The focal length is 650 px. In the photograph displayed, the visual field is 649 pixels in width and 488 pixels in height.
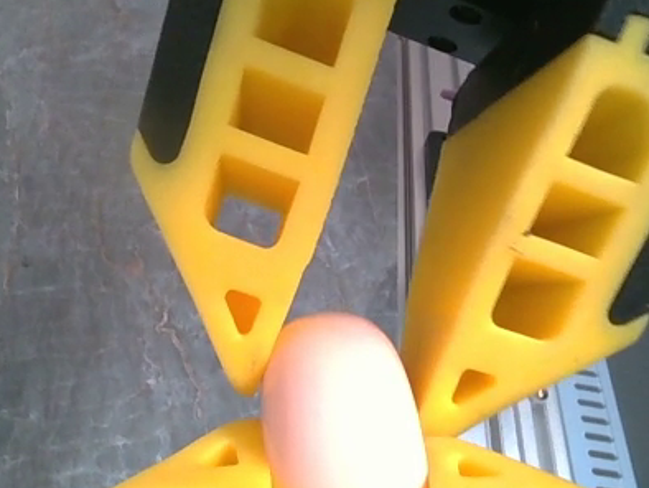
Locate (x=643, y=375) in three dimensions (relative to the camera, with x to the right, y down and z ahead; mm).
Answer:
(213, 87, 427)

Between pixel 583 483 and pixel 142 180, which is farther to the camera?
pixel 583 483

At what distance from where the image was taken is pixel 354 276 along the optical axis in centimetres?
42.9

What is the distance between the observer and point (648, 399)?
16.32 inches

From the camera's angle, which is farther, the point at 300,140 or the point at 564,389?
the point at 564,389

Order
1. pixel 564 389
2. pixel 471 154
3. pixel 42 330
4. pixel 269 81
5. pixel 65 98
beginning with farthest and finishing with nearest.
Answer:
1. pixel 65 98
2. pixel 564 389
3. pixel 42 330
4. pixel 471 154
5. pixel 269 81

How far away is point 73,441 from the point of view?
1.071 ft

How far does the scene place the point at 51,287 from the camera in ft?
1.25

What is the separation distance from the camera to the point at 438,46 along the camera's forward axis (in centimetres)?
13.7

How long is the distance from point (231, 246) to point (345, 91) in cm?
2.5

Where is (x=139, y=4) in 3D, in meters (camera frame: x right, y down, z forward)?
(-0.167, -0.217, 0.584)

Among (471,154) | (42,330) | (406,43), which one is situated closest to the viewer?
(471,154)

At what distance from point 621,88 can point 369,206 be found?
39.5cm

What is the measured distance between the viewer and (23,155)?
1.445 ft

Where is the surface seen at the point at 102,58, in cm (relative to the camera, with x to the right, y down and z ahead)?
(-17.8, -15.0, 52.3)

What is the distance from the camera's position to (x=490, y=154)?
10.0 cm

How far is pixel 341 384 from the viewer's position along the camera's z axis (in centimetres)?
8.0

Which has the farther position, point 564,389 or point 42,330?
point 564,389

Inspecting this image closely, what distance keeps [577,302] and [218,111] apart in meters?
0.05

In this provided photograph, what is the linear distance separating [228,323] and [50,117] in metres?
0.43

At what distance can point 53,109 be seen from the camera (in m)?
0.47

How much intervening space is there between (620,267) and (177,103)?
62 mm
